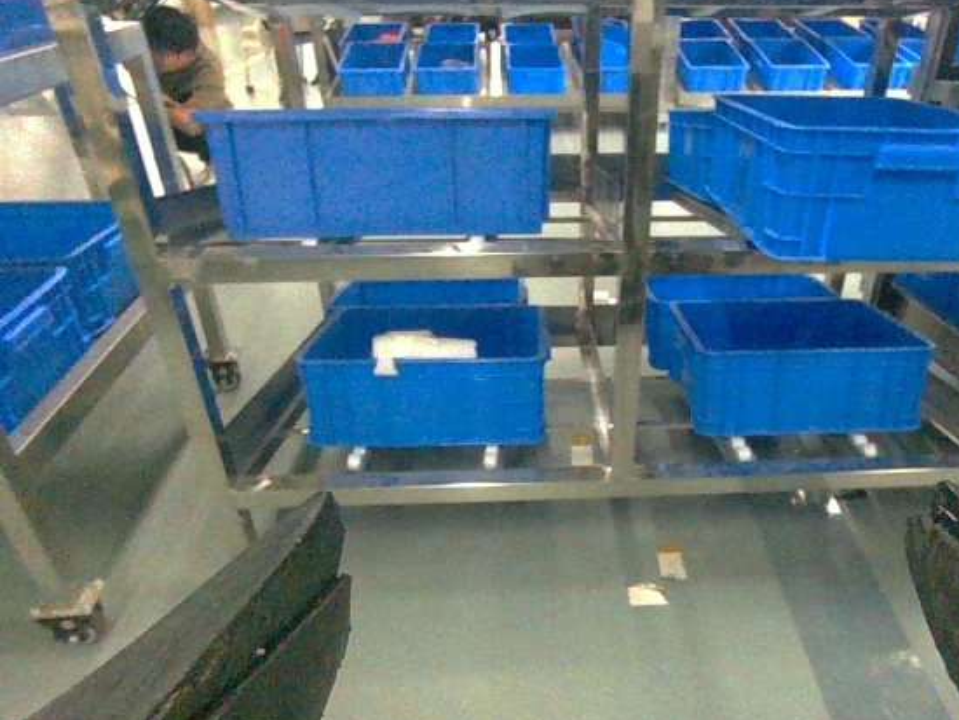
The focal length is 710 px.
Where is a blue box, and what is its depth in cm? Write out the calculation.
Location: (300, 171)
Edge pixels: (217, 174), (550, 170)
Apparent size = sqrt((550 - 217)^2 + (174 - 170)^2) = 333 px
Real size: about 45.4 cm
Distance from the camera = focal length * real size / apparent size = 710 * 45.4 / 333 = 96.8 cm
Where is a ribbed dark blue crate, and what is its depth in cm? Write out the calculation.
Location: (443, 401)
Edge pixels: (302, 378), (543, 375)
Apparent size = sqrt((543 - 302)^2 + (378 - 375)^2) = 241 px
Real size: about 40.7 cm
Distance from the camera = focal length * real size / apparent size = 710 * 40.7 / 241 = 119.9 cm
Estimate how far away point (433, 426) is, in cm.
123.9
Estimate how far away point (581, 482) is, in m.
1.176
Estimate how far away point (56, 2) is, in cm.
79.8
